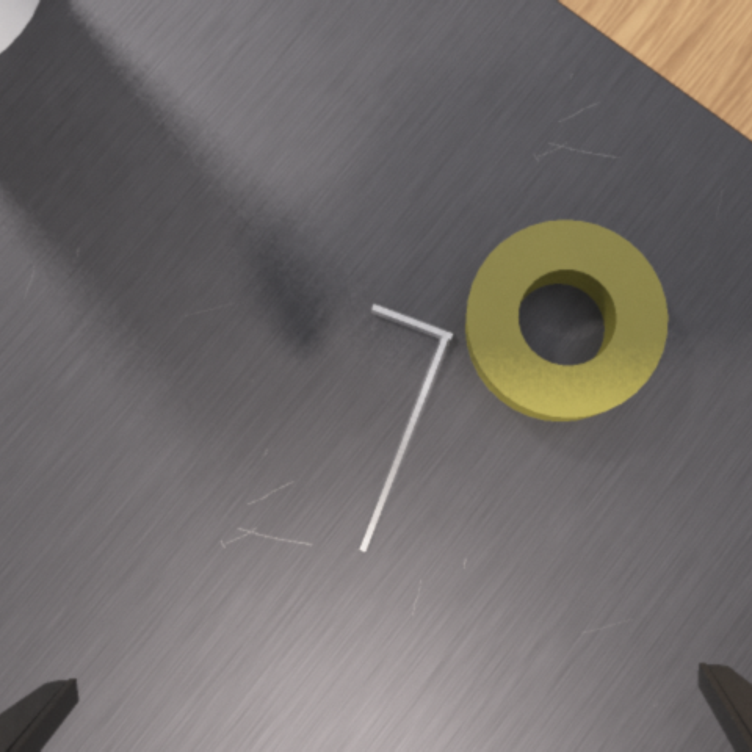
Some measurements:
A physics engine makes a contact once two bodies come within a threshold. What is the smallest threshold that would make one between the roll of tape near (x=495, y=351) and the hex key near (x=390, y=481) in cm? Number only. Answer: 0.4
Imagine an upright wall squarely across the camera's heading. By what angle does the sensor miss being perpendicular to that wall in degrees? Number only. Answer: 9
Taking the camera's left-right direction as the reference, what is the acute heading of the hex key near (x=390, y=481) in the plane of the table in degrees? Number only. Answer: 68
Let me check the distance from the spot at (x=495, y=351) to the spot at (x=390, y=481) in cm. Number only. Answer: 5.6
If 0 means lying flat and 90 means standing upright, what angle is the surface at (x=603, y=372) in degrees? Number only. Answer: 0
